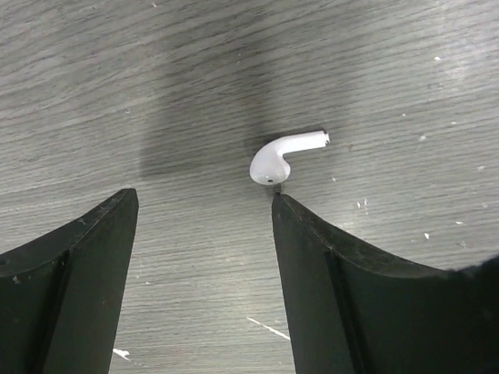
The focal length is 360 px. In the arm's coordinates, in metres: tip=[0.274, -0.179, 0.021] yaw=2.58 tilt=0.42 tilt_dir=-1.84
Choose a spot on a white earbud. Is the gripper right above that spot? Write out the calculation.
White earbud: at (269, 169)
Where the gripper would land: (205, 188)
Offset right in the picture ~ 0.026 m
Offset up in the picture ~ 0.013 m
Picture right, in the arm's axes = (cos(yaw), sin(yaw)) = (cos(2.58), sin(2.58)) = (-0.846, 0.533)
Picture up, in the arm's axes = (-sin(yaw), cos(yaw)) = (-0.533, -0.846)
Move = offset right * picture right + offset up * picture up = 0.026 * (-0.846, 0.533) + 0.013 * (-0.533, -0.846) = (-0.029, 0.003) m
New position = tip + move = (0.274, -0.179) + (-0.029, 0.003) = (0.245, -0.176) m
Distance to move = sqrt((-0.029)**2 + 0.003**2) = 0.029 m
Lined up (within 0.02 m)? 0.029 >= 0.02, so no
